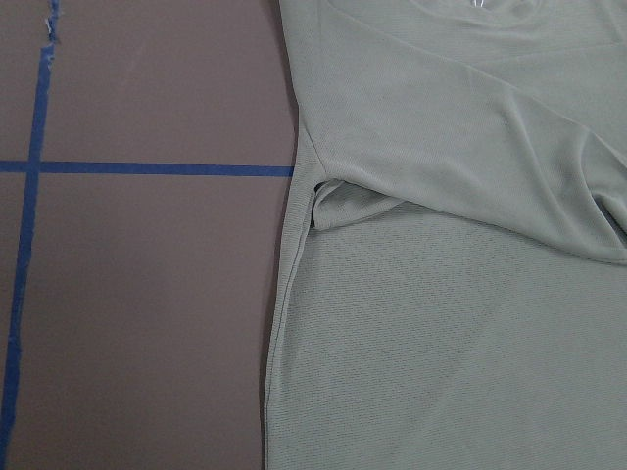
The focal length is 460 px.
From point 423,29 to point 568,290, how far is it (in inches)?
11.71

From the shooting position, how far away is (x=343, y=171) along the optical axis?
41.1 centimetres

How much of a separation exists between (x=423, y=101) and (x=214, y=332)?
0.968 ft

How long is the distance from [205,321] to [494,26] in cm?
43.0

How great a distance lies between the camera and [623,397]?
402 millimetres

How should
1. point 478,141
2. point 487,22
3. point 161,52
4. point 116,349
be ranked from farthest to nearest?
point 487,22
point 478,141
point 161,52
point 116,349

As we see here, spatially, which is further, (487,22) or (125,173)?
(487,22)

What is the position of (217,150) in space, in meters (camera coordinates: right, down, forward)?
(-0.084, -0.076, 0.397)

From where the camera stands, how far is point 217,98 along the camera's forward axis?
0.411 meters

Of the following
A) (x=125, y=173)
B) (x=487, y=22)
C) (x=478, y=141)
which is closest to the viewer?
(x=125, y=173)

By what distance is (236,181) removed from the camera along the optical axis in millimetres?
393

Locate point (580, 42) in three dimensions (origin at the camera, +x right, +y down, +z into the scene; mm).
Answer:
(301, -221, 512)

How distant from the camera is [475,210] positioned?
0.424 metres

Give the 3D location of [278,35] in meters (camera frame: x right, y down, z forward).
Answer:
(-0.034, -0.195, 0.440)

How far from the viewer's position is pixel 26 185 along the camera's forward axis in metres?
0.359

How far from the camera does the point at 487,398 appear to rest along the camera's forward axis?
0.381 metres

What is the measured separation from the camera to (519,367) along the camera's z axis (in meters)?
0.394

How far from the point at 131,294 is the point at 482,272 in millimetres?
299

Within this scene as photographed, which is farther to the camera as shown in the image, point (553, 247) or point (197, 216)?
point (553, 247)

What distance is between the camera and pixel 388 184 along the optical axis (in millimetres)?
414

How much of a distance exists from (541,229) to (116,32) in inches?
16.99

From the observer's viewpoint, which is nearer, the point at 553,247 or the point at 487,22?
the point at 553,247

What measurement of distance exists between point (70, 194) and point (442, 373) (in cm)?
33.7
